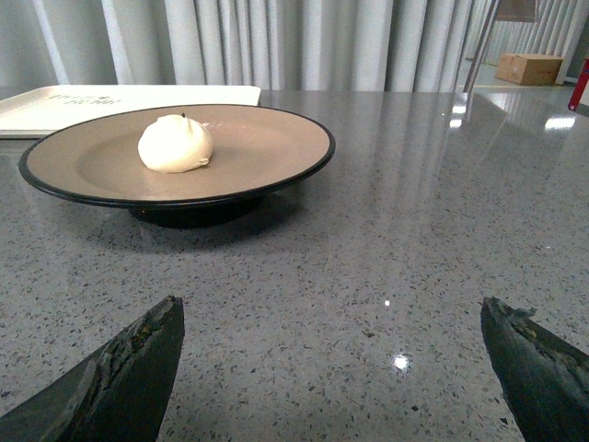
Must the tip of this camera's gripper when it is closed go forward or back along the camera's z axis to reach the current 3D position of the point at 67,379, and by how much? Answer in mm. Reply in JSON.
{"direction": "back", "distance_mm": 34}

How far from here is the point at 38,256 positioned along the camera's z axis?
23.6 centimetres

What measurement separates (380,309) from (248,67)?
0.625m

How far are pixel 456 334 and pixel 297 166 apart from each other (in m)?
0.148

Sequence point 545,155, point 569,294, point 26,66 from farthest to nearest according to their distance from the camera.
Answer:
point 26,66, point 545,155, point 569,294

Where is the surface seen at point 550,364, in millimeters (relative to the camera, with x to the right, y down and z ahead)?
(53, 29, 76)

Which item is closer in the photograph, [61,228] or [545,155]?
[61,228]

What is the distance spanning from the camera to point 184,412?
0.480ft

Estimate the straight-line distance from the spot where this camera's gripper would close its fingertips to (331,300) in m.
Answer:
0.106

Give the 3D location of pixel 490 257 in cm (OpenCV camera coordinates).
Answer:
(12.9, 2.1, 24.0)

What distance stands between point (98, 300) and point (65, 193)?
0.064m

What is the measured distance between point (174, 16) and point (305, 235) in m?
0.597

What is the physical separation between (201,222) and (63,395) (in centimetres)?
21.6

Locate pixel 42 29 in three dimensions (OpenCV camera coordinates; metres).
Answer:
(-0.463, -0.359, 0.667)

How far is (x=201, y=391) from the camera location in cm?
15.4

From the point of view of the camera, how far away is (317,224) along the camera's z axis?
0.275 meters

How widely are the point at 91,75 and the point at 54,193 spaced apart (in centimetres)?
64.0

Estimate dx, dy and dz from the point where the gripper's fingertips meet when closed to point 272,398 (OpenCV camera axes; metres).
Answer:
(-0.017, 0.050, 0.052)

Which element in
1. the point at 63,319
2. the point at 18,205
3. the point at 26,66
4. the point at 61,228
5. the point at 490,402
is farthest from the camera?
the point at 26,66

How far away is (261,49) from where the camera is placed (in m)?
0.677

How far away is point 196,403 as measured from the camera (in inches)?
5.88

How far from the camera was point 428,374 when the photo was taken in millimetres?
163

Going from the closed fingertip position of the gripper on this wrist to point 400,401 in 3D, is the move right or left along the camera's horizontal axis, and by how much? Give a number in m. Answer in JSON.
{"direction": "right", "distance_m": 0.036}

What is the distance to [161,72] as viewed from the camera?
73.1 cm

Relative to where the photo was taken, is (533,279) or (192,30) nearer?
(533,279)

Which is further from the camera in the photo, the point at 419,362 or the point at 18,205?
the point at 18,205

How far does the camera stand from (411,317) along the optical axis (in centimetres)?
19.3
